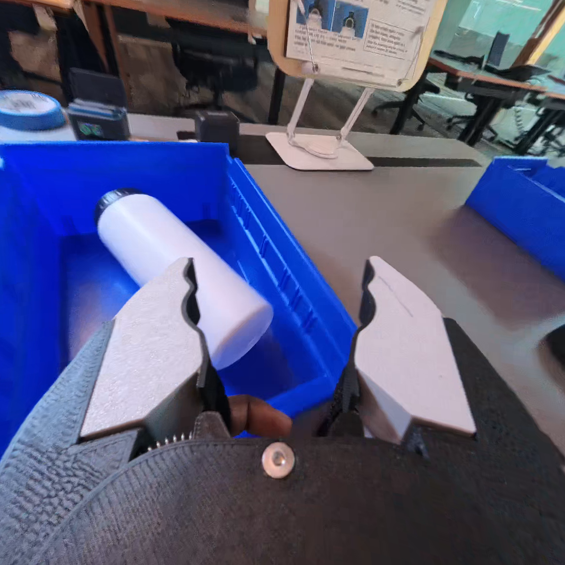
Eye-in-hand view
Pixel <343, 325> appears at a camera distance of 7.6 in.
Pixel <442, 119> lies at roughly 149.2 in from the camera.
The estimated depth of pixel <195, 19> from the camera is 47.4 in.
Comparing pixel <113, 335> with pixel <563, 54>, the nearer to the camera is pixel <113, 335>.
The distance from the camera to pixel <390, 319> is 3.4 in.
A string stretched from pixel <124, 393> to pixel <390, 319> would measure 3.0 in.
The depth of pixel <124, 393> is 2.6 in.
